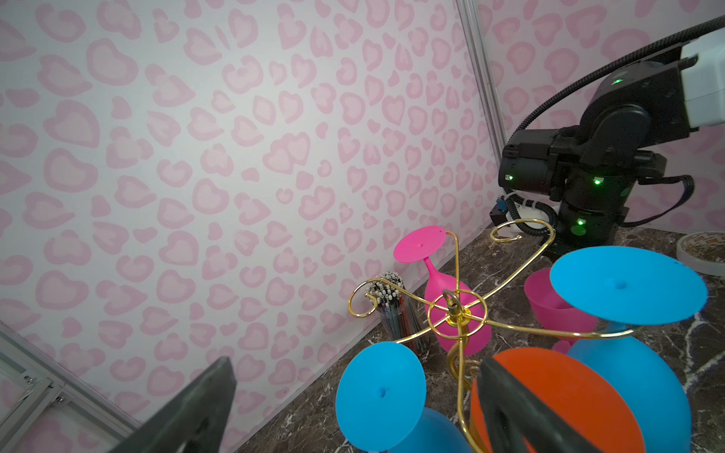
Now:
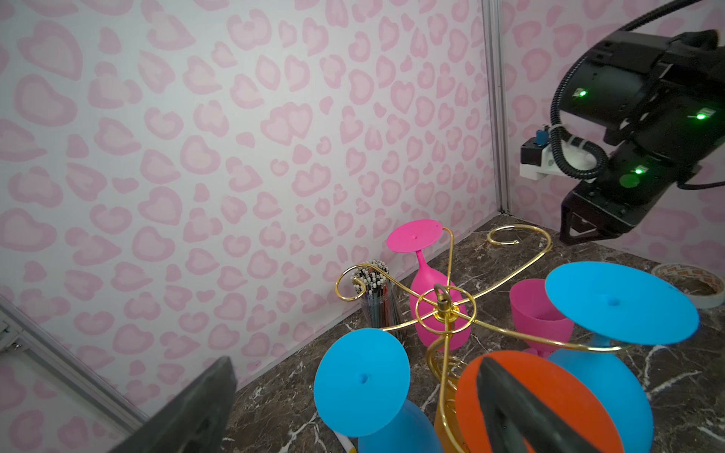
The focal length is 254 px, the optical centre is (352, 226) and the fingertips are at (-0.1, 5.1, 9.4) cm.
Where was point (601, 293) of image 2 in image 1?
[607, 278]
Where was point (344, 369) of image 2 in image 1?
[363, 385]
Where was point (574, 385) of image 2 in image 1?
[589, 377]
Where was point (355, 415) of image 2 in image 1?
[377, 429]
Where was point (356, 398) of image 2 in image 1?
[377, 412]
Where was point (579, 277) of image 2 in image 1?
[581, 264]
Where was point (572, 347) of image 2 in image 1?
[581, 337]
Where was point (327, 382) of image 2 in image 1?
[348, 399]
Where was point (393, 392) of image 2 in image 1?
[411, 402]
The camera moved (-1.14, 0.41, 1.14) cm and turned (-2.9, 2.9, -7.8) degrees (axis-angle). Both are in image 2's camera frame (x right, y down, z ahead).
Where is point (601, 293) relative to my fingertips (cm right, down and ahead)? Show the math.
In image 1: (607, 278)
Lens distortion: small
With the camera's turn undone = (607, 278) rotated by (2.9, -2.9, 7.8) degrees = (572, 294)
Parallax in x = 572 - 601 = -29 px
Pixels from centre = 572 - 352 = 220 px
Depth = (focal length * move right - pixels from centre * move ahead) / parallax = (254 * (-1.14) - 220 * 1.14) / (-29) = (-289.56 - 250.8) / (-29) = -540.36 / (-29) = 18.6 cm
Right of the camera ≈ 18.3 cm
Down from the camera ≈ 4.6 cm
Offset = (right, down, depth) - fingertips = (18.3, 4.6, 18.6) - (-0.1, 5.1, 9.4) = (18.4, -0.5, 9.2) cm
Is that point where the fingertips would close? no
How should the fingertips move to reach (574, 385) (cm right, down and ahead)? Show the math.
In image 1: (589, 377)
Lens distortion: small
With the camera's turn undone = (589, 377) rotated by (2.9, -2.9, 7.8) degrees = (540, 382)
Parallax in x = 540 - 574 = -34 px
Pixels from centre = 540 - 352 = 188 px
Depth = (focal length * move right - pixels from centre * move ahead) / parallax = (254 * (-1.14) - 188 * 1.14) / (-34) = (-289.56 - 214.32) / (-34) = -503.88 / (-34) = 14.8 cm
Right of the camera ≈ 13.0 cm
Down from the camera ≈ 8.7 cm
Offset = (right, down, depth) - fingertips = (13.0, 8.7, 14.8) - (-0.1, 5.1, 9.4) = (13.1, 3.6, 5.4) cm
Is that point where the fingertips would close? no
